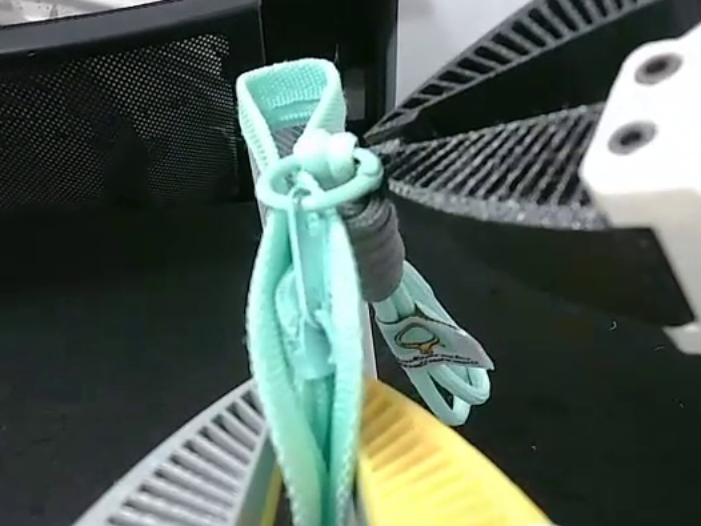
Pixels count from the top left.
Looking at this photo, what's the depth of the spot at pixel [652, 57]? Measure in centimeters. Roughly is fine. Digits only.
8
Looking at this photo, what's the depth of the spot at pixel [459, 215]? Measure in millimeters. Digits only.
99
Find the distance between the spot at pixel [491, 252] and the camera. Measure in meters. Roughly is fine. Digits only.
0.10
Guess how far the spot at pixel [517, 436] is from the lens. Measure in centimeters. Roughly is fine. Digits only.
32
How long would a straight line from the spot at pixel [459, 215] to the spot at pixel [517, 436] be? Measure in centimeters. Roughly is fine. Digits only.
25
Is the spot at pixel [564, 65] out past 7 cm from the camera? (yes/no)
Yes.
